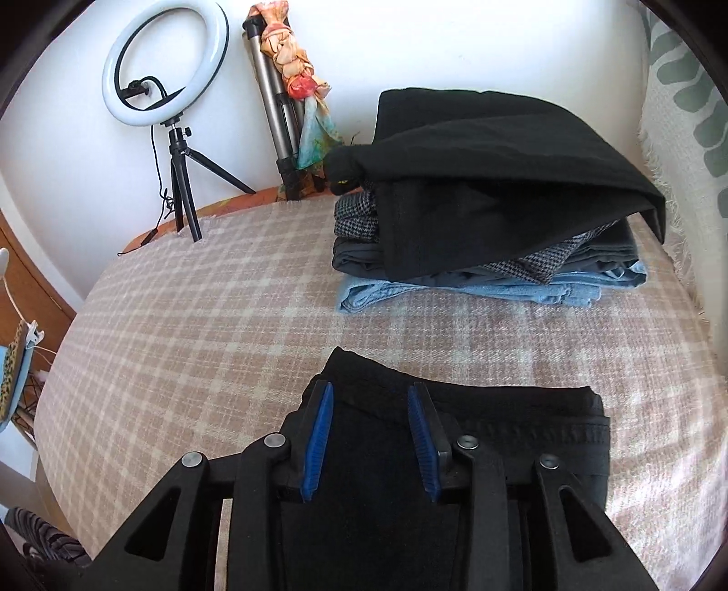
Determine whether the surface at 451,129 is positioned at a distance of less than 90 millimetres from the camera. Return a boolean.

False

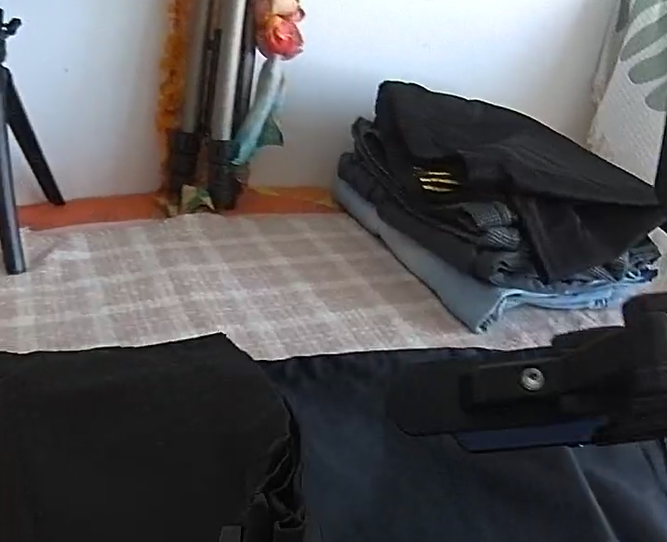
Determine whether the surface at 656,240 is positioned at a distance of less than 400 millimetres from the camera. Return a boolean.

False

